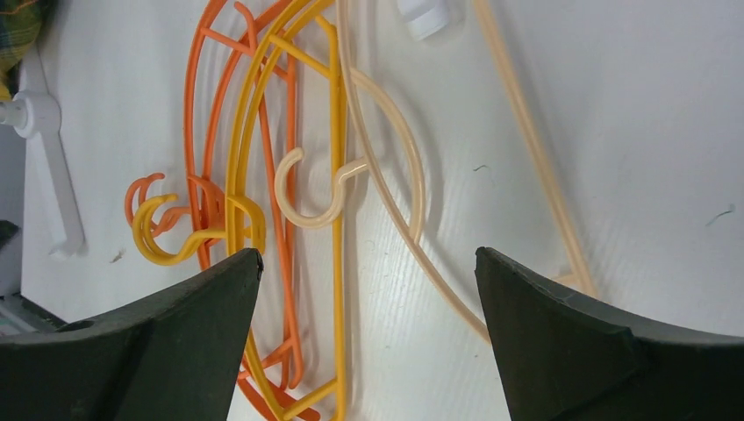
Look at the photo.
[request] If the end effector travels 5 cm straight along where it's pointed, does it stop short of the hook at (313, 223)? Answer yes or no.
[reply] yes
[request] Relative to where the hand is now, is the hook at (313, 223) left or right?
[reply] left
